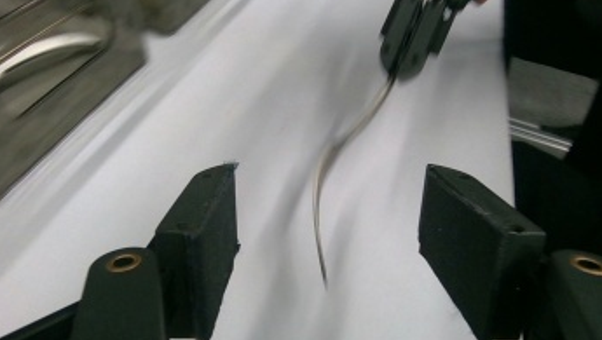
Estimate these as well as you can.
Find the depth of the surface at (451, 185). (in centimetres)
roughly 8.8 centimetres
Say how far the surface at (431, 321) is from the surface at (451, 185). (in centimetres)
roughly 11.4 centimetres
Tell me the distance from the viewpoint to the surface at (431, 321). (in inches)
roughly 7.0 inches
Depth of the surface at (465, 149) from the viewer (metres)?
roughly 0.255 metres
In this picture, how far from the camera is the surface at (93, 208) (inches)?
roughly 7.7 inches
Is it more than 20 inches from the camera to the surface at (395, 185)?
nope
